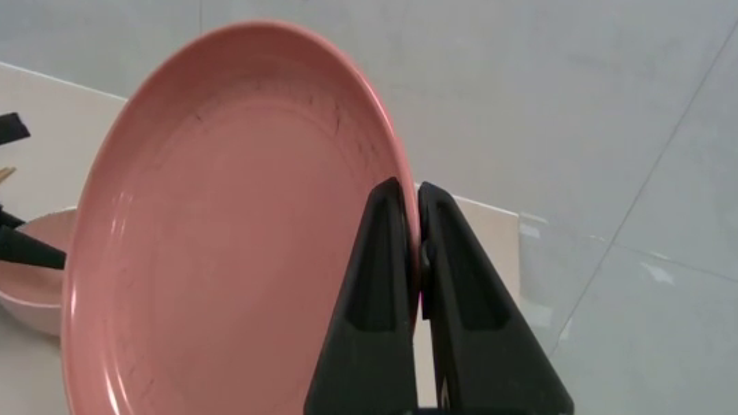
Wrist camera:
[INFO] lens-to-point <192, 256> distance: 0.185 m
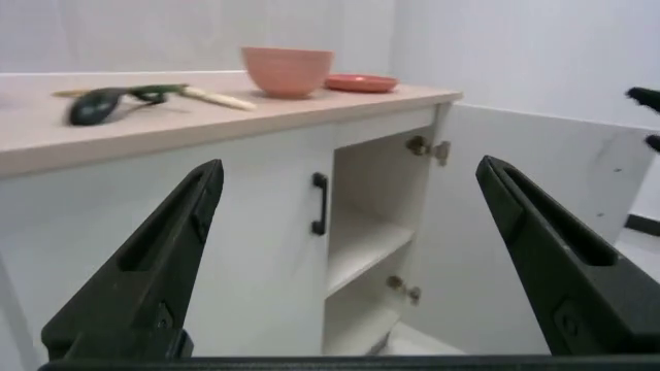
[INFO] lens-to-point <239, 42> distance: 0.985 m
